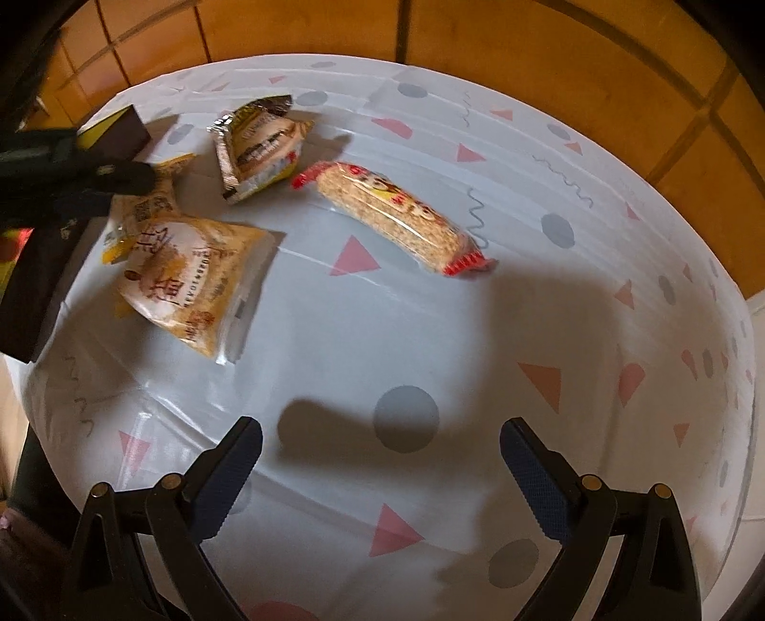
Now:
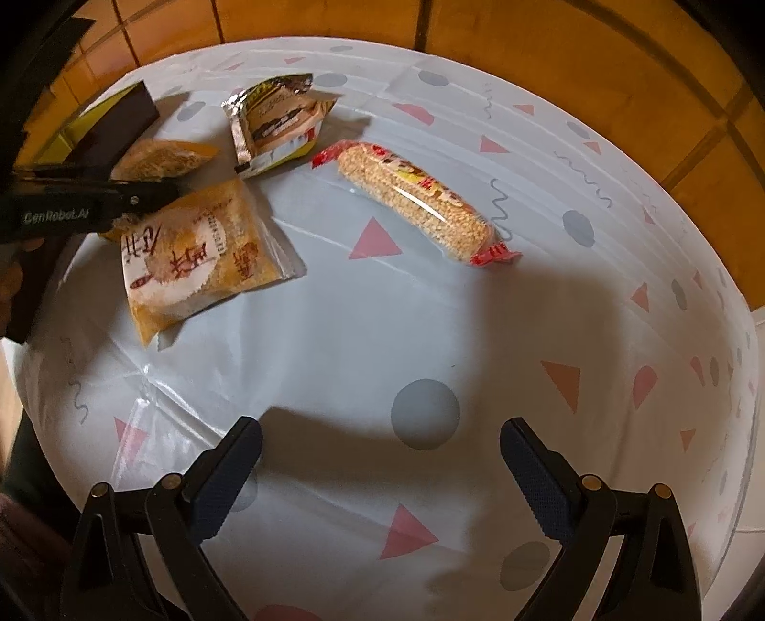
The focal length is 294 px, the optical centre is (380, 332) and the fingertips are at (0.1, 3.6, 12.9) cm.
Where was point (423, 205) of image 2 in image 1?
[397, 220]
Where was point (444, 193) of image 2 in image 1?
[416, 207]
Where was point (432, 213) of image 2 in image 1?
[406, 227]
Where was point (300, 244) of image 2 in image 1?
[284, 263]
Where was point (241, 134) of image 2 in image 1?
[227, 159]
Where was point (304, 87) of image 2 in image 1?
[285, 108]
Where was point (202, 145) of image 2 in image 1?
[191, 166]
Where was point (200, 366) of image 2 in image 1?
[195, 380]
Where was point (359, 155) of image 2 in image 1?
[336, 175]
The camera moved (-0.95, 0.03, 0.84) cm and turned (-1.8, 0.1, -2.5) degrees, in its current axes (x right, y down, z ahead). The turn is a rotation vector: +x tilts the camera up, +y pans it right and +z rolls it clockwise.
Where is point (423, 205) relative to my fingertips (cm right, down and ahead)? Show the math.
In image 1: (397, 220)
Lens distortion: too large to triangulate
Depth by eye ≈ 12.7 cm
Right of the camera ≈ 2.0 cm
Down from the camera ≈ -5.9 cm
From the fingertips = (right, down, depth) − fingertips = (2.0, -5.9, 12.7) − (0.1, 3.6, 12.9) = (1.9, -9.5, -0.2) cm
Between the fingers? no
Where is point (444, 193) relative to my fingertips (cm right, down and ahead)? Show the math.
In image 1: (416, 207)
Lens distortion: too large to triangulate
Depth by eye ≈ 12.7 cm
Right of the camera ≈ 3.1 cm
Down from the camera ≈ -6.7 cm
From the fingertips = (right, down, depth) − fingertips = (3.1, -6.7, 12.7) − (0.1, 3.6, 12.9) = (3.0, -10.3, -0.2) cm
Between the fingers? no
